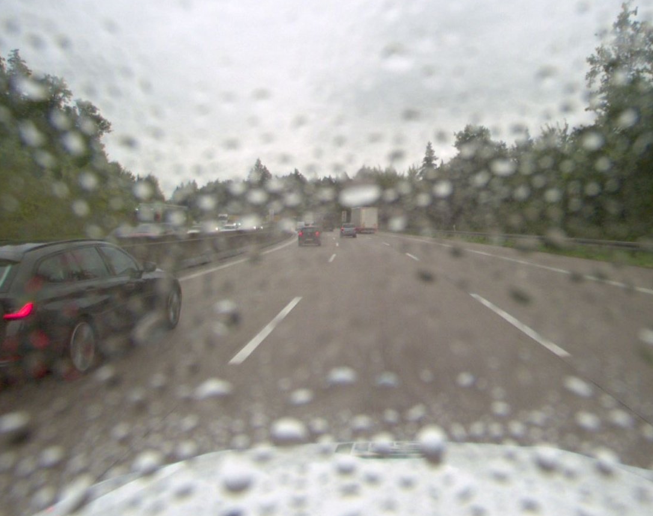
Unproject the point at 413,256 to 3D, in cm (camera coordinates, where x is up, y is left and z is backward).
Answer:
(8, -413, -2675)

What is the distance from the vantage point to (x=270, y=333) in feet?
27.6

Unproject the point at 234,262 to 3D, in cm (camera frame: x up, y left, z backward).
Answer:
(-15, 374, -2493)

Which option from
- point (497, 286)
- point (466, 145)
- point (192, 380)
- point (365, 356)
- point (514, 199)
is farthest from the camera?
point (466, 145)

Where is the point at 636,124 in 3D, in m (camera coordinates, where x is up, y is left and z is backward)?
(6.24, -14.73, -26.14)

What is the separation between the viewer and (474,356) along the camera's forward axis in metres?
6.62

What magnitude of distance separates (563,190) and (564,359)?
3366 cm

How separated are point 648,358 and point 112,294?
6.09 meters

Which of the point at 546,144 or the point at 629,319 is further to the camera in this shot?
the point at 546,144

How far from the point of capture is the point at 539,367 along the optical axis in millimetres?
5890

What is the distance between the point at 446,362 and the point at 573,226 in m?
32.2

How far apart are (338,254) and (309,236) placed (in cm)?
1062

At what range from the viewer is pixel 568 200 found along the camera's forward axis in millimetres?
37073

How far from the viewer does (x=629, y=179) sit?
3119 centimetres

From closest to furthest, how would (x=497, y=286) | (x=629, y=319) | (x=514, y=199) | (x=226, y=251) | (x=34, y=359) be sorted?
(x=34, y=359)
(x=629, y=319)
(x=497, y=286)
(x=226, y=251)
(x=514, y=199)

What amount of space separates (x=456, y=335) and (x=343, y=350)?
1.67 metres

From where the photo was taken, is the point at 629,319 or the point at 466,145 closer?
the point at 629,319

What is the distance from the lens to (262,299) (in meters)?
12.1

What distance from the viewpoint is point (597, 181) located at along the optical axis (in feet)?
113

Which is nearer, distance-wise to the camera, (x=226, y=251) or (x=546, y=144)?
(x=226, y=251)

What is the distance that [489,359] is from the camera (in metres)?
6.42

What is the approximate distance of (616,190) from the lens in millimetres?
33696

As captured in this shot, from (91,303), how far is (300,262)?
1791 cm
